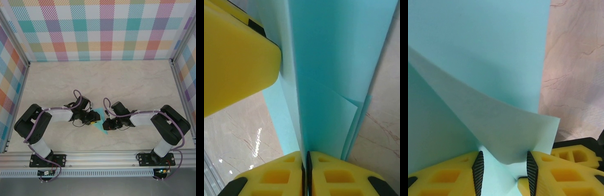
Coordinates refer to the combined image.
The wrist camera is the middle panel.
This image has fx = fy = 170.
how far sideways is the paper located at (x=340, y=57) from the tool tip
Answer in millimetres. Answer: Right by 13 mm.
